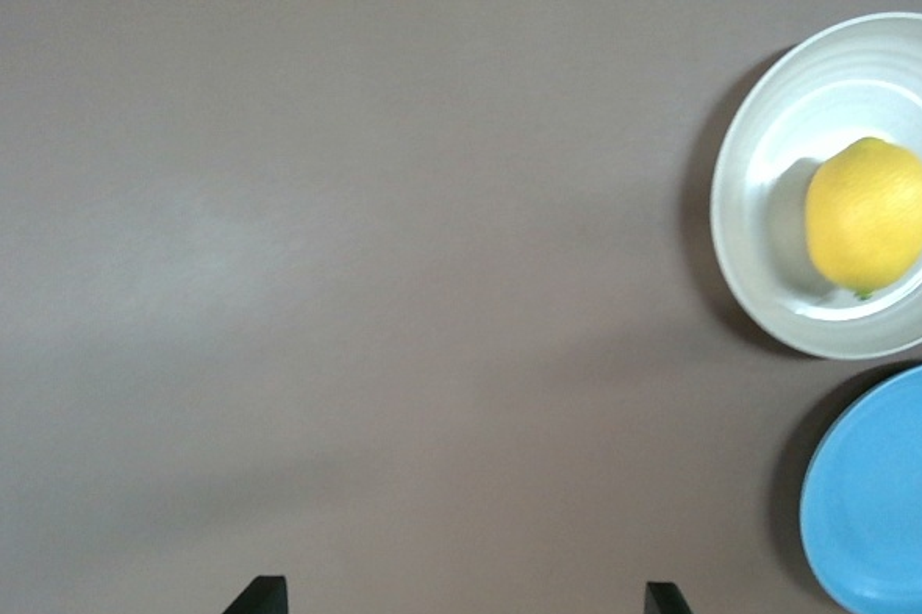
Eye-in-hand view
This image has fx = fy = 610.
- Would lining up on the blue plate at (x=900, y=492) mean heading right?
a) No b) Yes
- b)
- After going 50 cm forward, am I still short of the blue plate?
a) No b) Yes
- a)
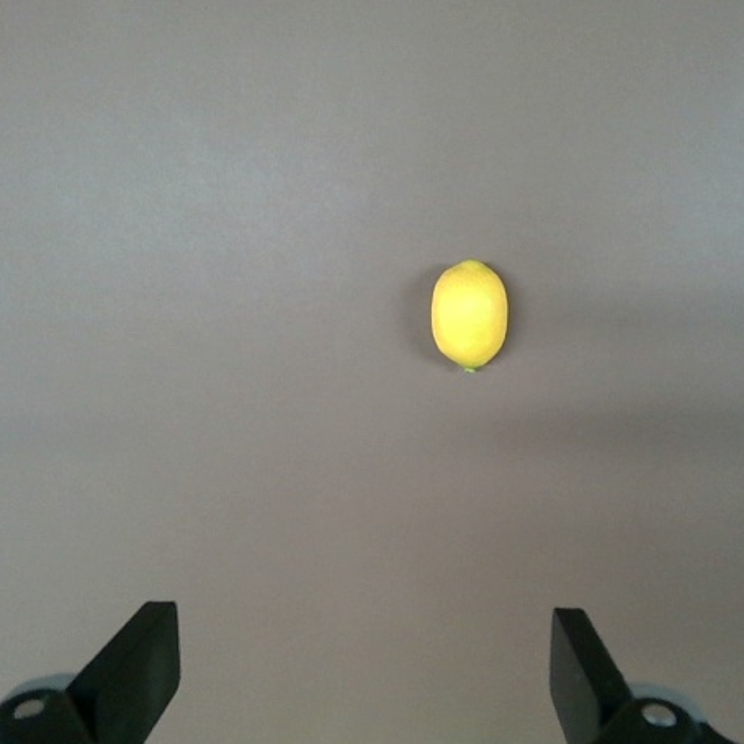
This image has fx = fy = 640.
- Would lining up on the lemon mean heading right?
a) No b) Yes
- b)
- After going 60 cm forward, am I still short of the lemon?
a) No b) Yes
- a)
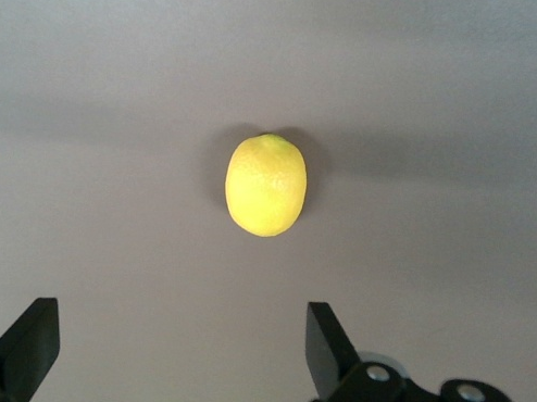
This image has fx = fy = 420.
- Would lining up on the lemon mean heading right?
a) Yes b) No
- a)
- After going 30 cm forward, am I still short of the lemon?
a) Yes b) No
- b)
